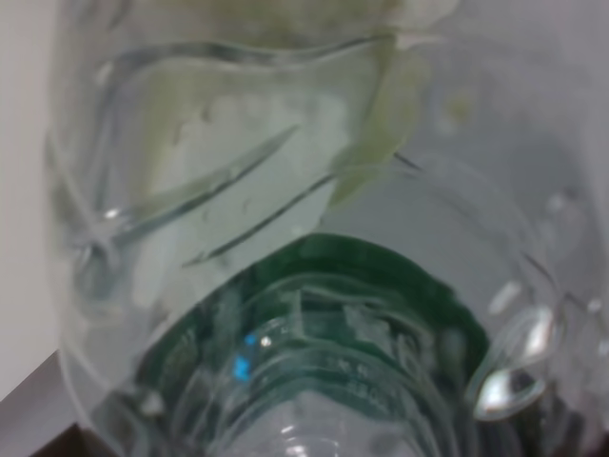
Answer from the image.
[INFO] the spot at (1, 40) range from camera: 18.1 cm
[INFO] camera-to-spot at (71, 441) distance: 8.0 cm
